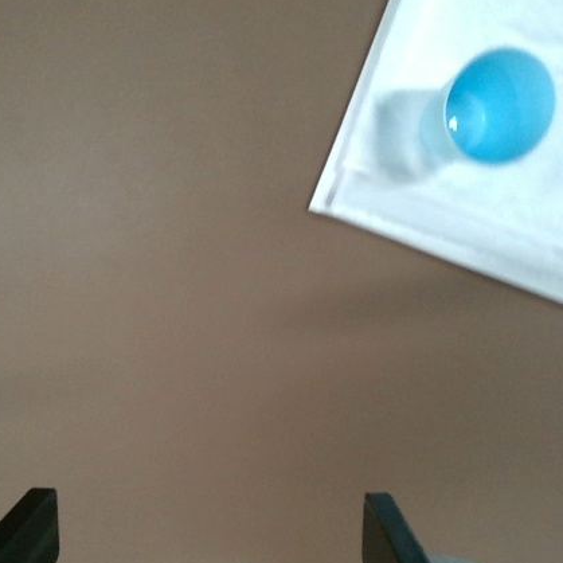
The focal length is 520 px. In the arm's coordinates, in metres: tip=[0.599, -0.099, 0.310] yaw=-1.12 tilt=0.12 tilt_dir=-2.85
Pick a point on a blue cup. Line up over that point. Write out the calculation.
Blue cup: at (492, 113)
Spot straight below the gripper: (239, 317)
Error right in the picture ≈ 0.207 m
Error up in the picture ≈ 0.168 m
Picture right, in the arm's axes = (cos(yaw), sin(yaw)) = (cos(-1.12), sin(-1.12)) = (0.436, -0.900)
Picture up, in the arm's axes = (-sin(yaw), cos(yaw)) = (0.900, 0.436)
Move = error right × picture right + error up × picture up = 0.207 × (0.436, -0.900) + 0.168 × (0.900, 0.436) = (0.241, -0.113) m
Target = tip + move = (0.599, -0.099) + (0.241, -0.113) = (0.840, -0.212) m
Length of the move = √(0.241² + (-0.113)²) = 0.266 m
Lined up already (within 0.02 m)? 0.266 ≥ 0.02, so no
